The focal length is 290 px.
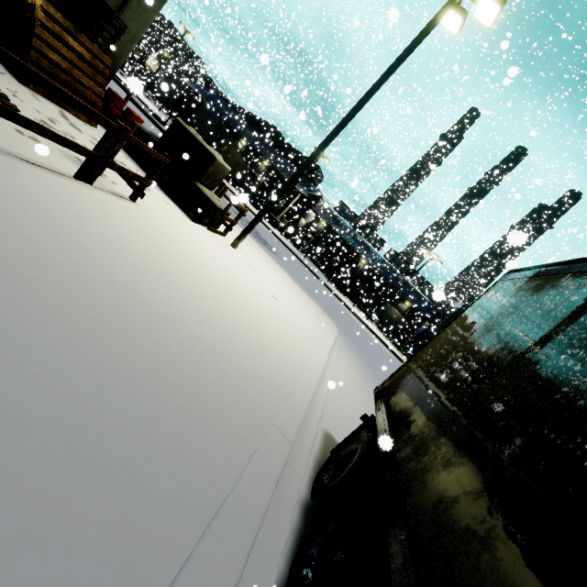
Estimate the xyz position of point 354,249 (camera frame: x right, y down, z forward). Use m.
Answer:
(8.71, -6.35, 41.91)

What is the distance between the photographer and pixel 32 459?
1619 mm

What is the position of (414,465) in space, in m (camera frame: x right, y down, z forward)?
(0.99, 1.41, 2.41)

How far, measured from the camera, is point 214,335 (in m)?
4.23

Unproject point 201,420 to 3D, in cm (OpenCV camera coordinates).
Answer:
(-87, 120, 278)

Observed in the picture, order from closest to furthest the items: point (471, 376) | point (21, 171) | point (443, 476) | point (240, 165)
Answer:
point (443, 476)
point (471, 376)
point (21, 171)
point (240, 165)

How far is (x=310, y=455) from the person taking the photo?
13.6 feet

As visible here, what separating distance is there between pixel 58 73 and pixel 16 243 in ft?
24.9

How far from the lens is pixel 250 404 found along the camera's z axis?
3.60m

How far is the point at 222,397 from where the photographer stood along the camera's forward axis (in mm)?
3295

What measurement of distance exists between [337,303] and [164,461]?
77.7ft

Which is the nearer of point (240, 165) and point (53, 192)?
point (53, 192)

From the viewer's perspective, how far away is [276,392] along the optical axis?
170 inches

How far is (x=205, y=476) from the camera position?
2361 millimetres

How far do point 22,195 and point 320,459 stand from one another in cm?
509

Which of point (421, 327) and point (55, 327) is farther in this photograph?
point (421, 327)

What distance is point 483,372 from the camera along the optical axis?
2.73 m

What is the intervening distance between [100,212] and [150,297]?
191 centimetres

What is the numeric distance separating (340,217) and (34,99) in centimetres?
4446

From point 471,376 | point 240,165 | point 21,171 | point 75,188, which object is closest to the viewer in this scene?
point 471,376

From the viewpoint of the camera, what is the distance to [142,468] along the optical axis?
2035 mm

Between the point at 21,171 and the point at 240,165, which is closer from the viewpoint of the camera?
the point at 21,171

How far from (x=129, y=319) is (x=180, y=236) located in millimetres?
3828
